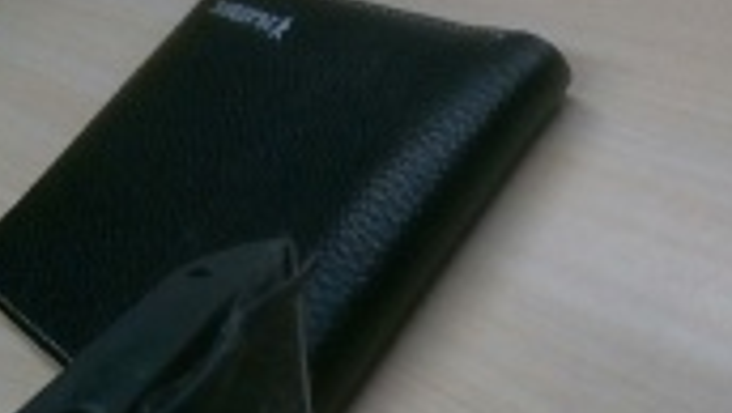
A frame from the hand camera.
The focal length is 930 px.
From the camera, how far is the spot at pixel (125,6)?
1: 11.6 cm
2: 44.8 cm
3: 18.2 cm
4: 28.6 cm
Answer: 4
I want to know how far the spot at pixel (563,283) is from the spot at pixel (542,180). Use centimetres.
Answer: 2.3 cm
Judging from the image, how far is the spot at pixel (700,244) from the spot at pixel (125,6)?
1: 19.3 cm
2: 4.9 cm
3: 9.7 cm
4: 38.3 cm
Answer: 1
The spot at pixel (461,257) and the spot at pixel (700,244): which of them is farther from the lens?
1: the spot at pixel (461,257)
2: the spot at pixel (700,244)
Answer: 1
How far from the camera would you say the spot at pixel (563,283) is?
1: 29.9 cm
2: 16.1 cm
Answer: 2
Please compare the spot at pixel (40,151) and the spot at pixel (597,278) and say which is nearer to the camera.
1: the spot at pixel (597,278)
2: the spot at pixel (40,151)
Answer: 1
